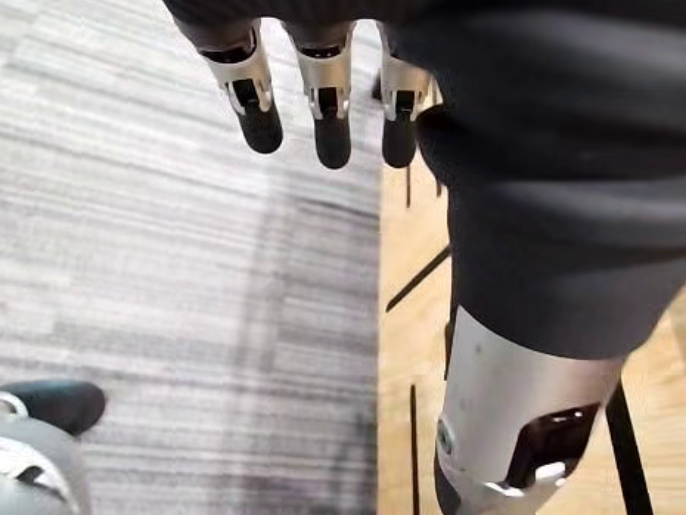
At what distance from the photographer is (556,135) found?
0.055 meters

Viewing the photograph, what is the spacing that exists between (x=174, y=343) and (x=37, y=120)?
1.414 feet

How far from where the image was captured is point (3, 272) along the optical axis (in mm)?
645

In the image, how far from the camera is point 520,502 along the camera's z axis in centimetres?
10.1

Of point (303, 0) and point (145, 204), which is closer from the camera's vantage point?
point (303, 0)

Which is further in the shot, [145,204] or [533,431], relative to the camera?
[145,204]

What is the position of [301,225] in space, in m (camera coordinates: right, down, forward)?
(-0.074, -0.059, 0.825)

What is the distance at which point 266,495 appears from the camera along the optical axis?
612 millimetres

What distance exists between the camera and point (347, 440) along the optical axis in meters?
0.675

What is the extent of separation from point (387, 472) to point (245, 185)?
537 millimetres

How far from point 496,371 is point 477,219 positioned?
0.033 meters

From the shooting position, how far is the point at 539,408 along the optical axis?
8.3 cm

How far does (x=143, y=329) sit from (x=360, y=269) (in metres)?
0.363

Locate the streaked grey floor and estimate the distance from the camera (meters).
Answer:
(68, 199), 0.717 meters

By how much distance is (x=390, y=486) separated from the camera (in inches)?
21.14

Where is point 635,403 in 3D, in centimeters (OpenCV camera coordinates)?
(18.9, 9.4, 27.3)

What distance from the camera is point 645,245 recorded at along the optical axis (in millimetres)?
59
